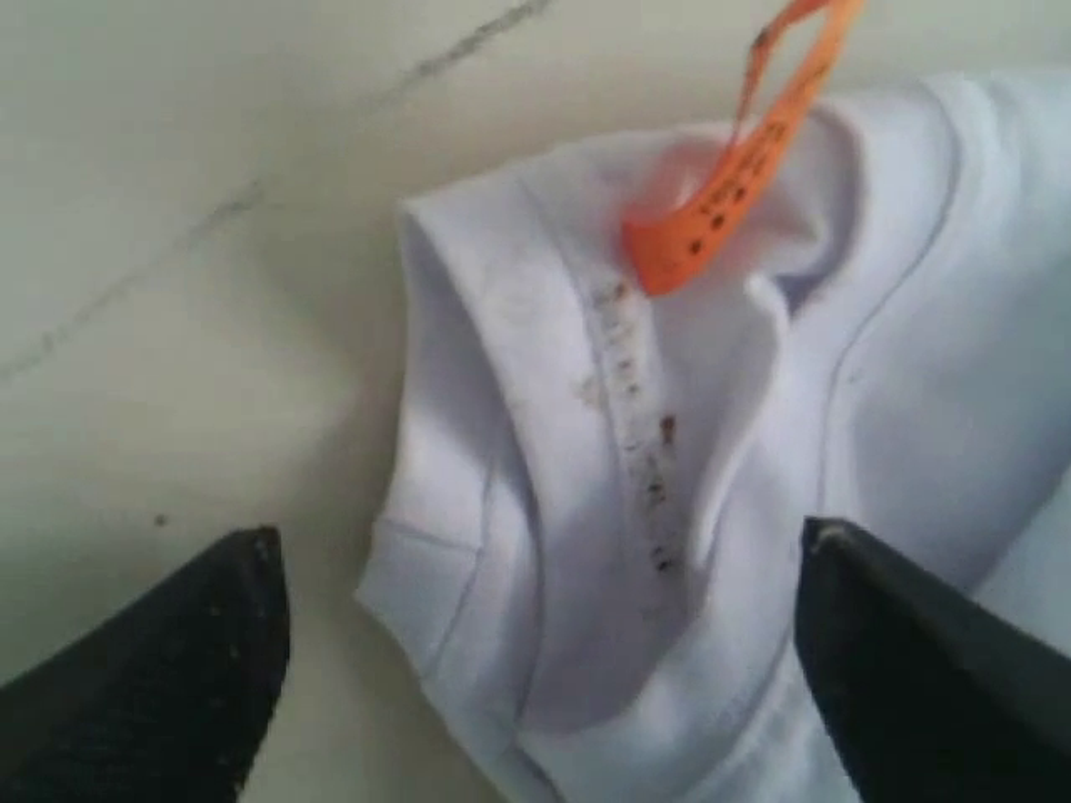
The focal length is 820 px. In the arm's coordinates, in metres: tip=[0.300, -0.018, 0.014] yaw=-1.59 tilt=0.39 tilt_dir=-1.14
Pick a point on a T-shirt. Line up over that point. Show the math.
T-shirt: pixel (553, 554)
Where the gripper would land: (510, 544)
Offset right in the picture ≈ 0.007 m
Offset up in the picture ≈ -0.001 m
Picture right, in the arm's axes = (cos(yaw), sin(yaw)) = (cos(-1.59), sin(-1.59)) = (-0.019, -1.000)
Picture up, in the arm's axes = (-sin(yaw), cos(yaw)) = (1.000, -0.019)
Move = offset right × picture right + offset up × picture up = 0.007 × (-0.019, -1.000) + (-0.001) × (1.000, -0.019) = (-0.001, -0.007) m
Goal = tip + move = (0.300, -0.018) + (-0.001, -0.007) = (0.299, -0.025) m
Length of the move = √((-0.001)² + (-0.007)²) = 0.007 m
Lined up before moving (within 0.02 m)? 0.007 < 0.02, so yes
